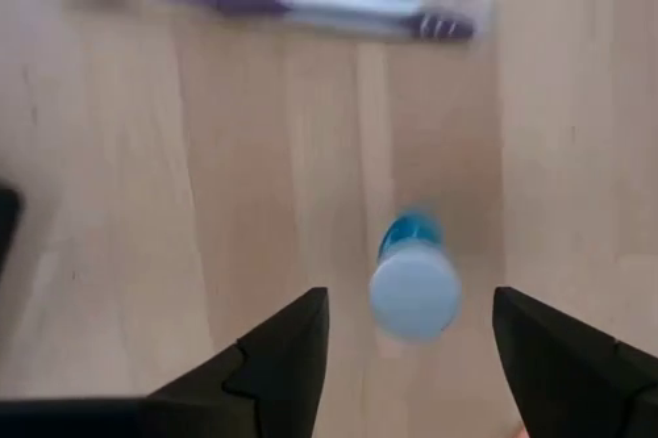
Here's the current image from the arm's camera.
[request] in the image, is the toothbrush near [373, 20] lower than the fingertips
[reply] no
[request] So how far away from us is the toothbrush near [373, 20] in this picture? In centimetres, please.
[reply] 17.6
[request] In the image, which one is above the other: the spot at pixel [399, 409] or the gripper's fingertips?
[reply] the gripper's fingertips
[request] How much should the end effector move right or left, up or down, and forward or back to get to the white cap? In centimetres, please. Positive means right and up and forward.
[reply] -0.1, 0.7, -0.3
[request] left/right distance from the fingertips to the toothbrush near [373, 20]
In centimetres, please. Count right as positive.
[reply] -1.2
